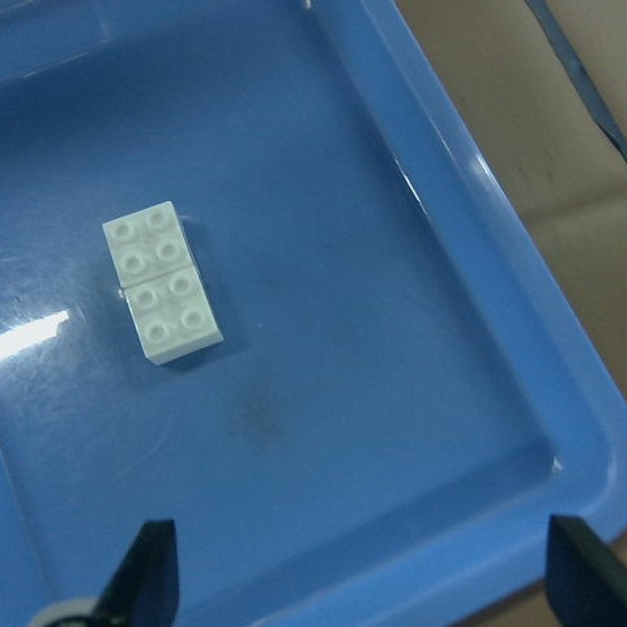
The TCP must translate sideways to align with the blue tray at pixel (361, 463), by 0.008m to the right.
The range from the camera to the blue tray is 0.261m.
